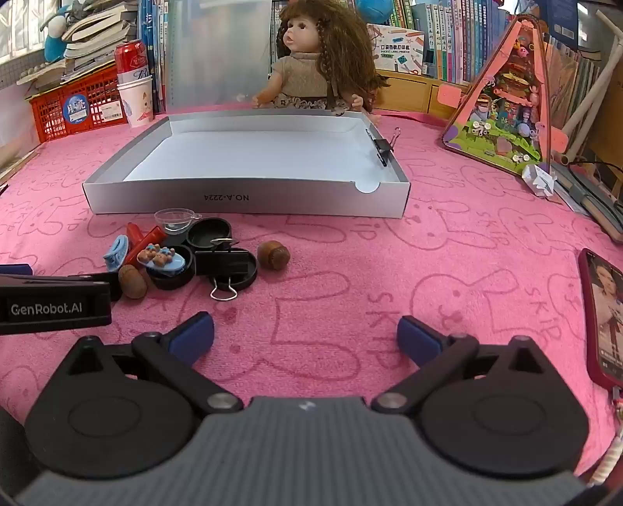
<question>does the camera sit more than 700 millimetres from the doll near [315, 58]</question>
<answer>No</answer>
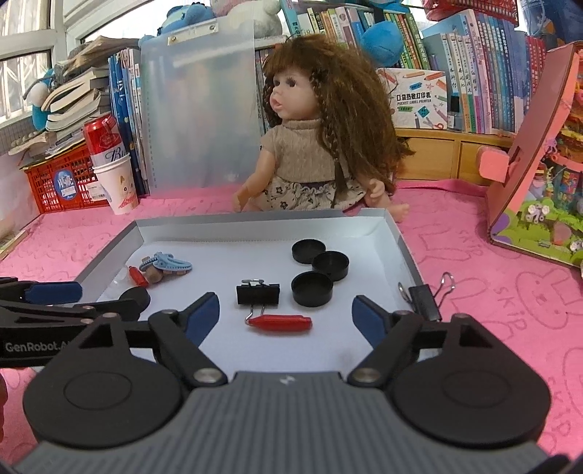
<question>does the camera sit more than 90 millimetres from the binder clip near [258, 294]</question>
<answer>Yes</answer>
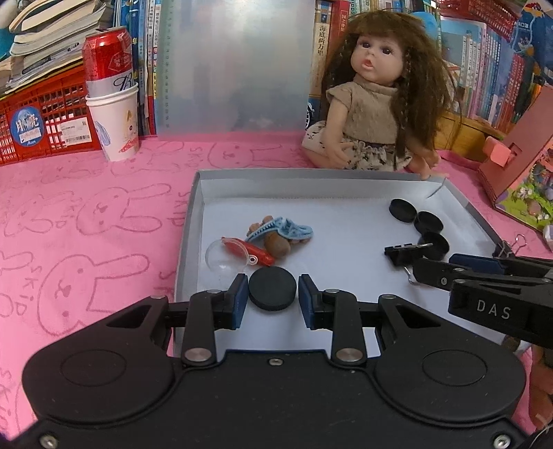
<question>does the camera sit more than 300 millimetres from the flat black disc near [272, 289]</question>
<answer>No</answer>
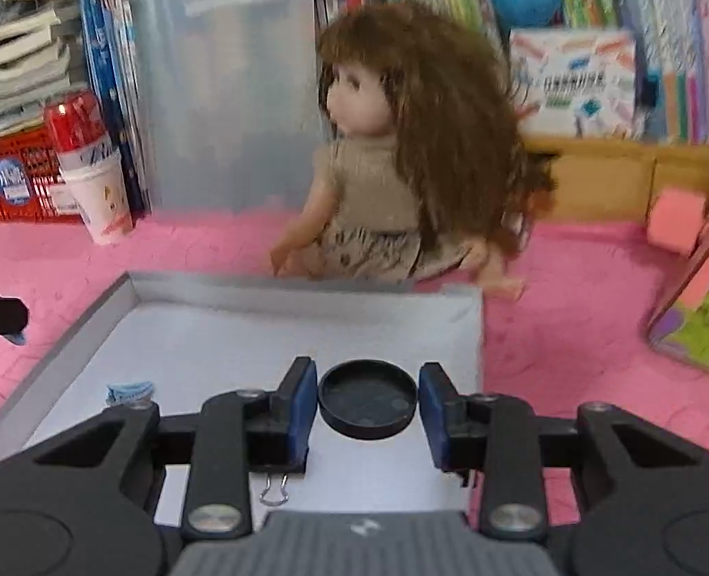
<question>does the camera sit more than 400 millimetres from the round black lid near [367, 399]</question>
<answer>No</answer>
